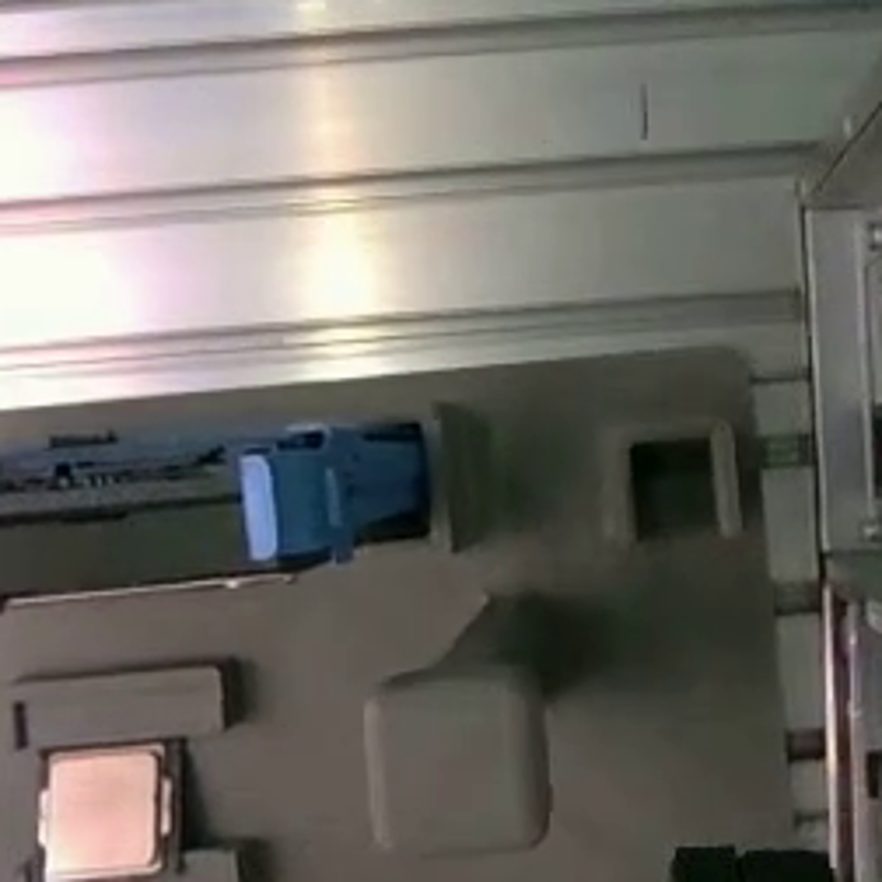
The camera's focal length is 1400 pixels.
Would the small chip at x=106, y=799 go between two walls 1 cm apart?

no

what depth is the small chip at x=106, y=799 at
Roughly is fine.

about 36 cm

